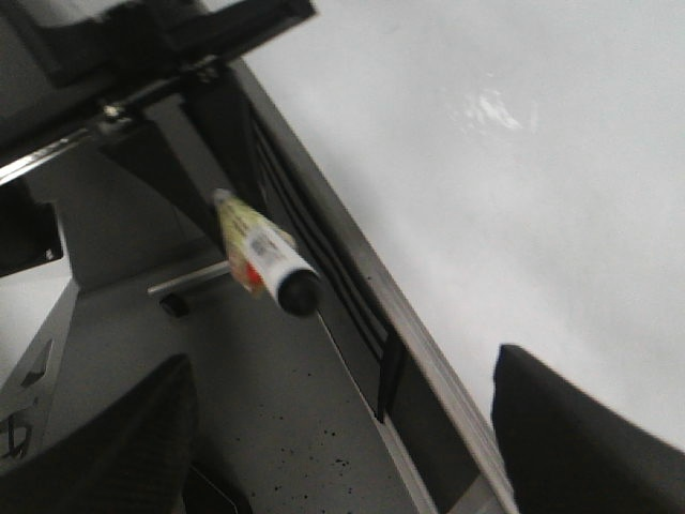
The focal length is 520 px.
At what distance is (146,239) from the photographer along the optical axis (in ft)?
4.38

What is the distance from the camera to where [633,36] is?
0.28 metres

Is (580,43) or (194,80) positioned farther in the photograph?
(580,43)

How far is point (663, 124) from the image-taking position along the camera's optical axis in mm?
268

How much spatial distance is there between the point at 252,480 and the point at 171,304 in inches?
18.95

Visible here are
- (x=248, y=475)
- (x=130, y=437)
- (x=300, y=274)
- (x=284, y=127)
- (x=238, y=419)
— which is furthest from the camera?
(x=238, y=419)

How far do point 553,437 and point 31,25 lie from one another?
0.680 ft

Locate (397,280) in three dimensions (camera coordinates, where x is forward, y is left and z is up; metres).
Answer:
(0.377, -0.037, -0.025)

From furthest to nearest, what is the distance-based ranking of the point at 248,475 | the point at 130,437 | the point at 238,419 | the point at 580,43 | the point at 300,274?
the point at 238,419 → the point at 248,475 → the point at 580,43 → the point at 300,274 → the point at 130,437

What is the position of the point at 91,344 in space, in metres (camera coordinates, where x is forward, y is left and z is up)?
(1.290, 0.623, -0.240)

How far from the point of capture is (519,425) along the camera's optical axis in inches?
3.93

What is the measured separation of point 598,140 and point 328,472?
96.9 cm

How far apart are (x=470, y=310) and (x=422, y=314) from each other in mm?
37

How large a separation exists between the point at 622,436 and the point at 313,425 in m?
1.13

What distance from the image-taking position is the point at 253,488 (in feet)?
3.53

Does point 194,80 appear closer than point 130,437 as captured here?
No

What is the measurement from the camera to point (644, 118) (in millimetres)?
275

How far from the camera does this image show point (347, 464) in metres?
1.09

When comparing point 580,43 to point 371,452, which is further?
point 371,452

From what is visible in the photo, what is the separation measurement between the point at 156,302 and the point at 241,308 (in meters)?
0.22

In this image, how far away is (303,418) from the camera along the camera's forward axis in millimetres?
1159

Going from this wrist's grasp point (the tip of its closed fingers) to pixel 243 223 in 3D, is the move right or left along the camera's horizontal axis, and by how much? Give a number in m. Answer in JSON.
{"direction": "left", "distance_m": 0.040}

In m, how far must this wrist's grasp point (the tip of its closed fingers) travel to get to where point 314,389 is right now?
1.12

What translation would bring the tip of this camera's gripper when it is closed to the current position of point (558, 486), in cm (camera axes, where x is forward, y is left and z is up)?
(-3.2, -3.4, -0.7)

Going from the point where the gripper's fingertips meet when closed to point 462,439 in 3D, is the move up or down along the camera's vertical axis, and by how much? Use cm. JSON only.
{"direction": "down", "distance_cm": 8.6}

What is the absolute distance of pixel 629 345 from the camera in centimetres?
26.9

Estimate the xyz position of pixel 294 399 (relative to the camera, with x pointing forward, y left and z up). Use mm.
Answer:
(1183, 117, -347)
